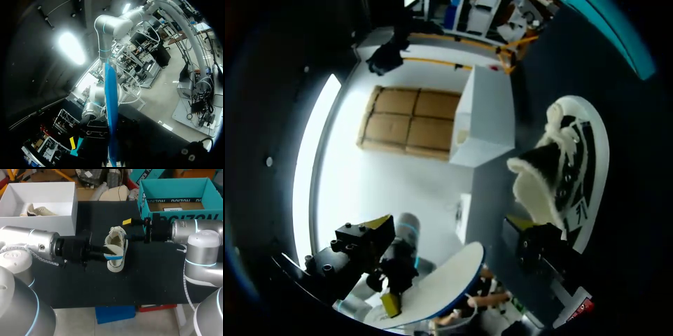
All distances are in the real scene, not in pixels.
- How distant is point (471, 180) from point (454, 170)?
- The 3D distance between point (454, 170) and point (471, 180) comes to 0.7 feet.
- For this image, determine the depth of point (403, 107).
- Point (403, 107) lies at roughly 5.0 feet from the camera.
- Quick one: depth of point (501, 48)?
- Point (501, 48) lies at roughly 4.7 feet from the camera.
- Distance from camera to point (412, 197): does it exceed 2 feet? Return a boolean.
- True
